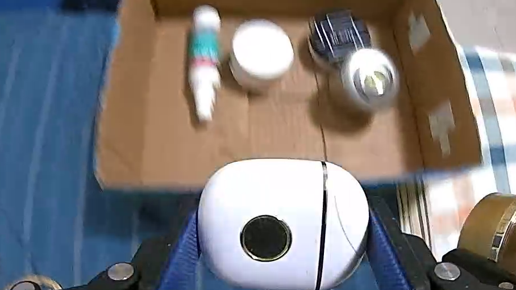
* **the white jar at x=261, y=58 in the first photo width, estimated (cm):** 8
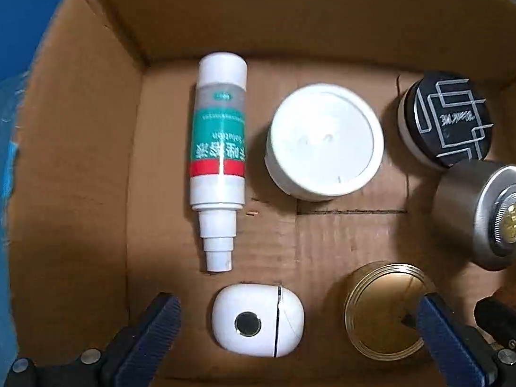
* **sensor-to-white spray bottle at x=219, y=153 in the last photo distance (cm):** 15
